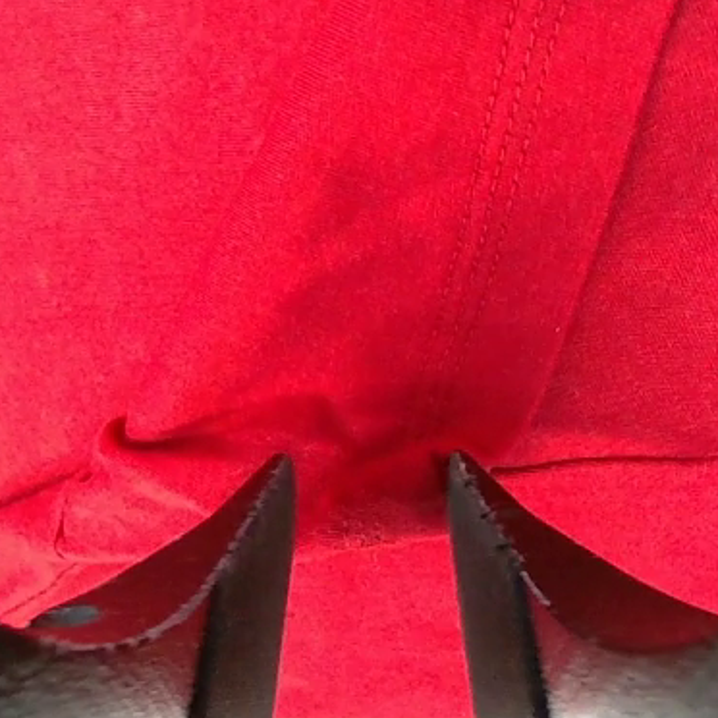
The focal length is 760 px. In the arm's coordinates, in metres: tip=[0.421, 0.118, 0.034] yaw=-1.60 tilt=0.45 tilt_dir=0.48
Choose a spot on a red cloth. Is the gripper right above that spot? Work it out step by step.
Red cloth: at (578, 186)
Where the gripper would land: (388, 417)
Offset right in the picture ≈ 0.034 m
Offset up in the picture ≈ 0.051 m
Picture right, in the arm's axes = (cos(yaw), sin(yaw)) = (cos(-1.60), sin(-1.60)) = (-0.029, -1.000)
Picture up, in the arm's axes = (-sin(yaw), cos(yaw)) = (1.000, -0.029)
Move = offset right * picture right + offset up * picture up = 0.034 * (-0.029, -1.000) + 0.051 * (1.000, -0.029) = (0.050, -0.035) m
New position = tip + move = (0.421, 0.118) + (0.050, -0.035) = (0.471, 0.083) m
Length of the move = sqrt(0.050^2 + (-0.035)^2) = 0.061 m
Lined up (within 0.02 m)? 0.061 >= 0.02, so no
